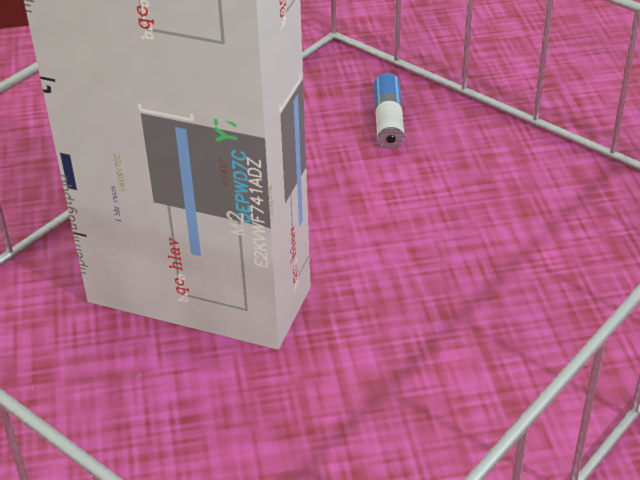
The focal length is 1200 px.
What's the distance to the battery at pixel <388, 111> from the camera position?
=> 63.3 centimeters
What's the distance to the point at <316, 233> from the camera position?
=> 58.4 centimeters
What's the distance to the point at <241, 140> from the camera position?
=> 45.3 centimeters
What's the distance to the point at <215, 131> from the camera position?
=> 45.5 centimeters
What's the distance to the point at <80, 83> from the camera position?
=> 46.3 centimeters
